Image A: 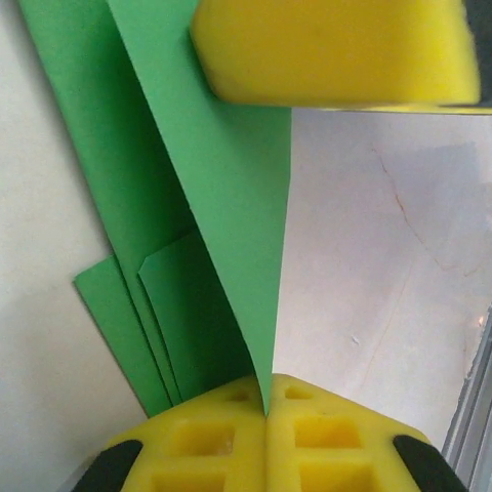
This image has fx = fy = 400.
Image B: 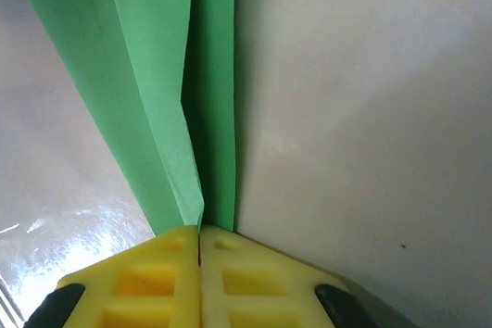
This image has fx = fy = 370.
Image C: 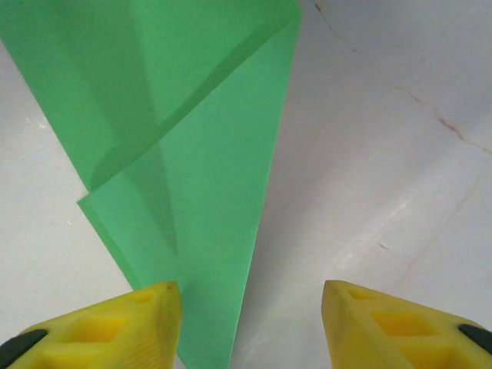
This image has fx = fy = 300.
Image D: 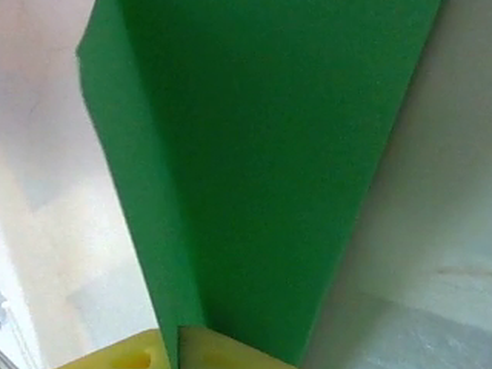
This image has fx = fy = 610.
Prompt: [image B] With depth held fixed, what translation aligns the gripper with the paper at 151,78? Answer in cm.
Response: 1.2 centimetres left, 4.0 centimetres up

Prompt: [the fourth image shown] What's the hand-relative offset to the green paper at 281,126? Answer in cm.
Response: 1.9 centimetres right, 2.4 centimetres up, 3.4 centimetres forward

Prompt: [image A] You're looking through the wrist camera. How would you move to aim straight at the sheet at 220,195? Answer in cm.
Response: 0.8 centimetres left, 5.0 centimetres up

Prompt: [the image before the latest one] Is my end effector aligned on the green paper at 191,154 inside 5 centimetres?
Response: Yep

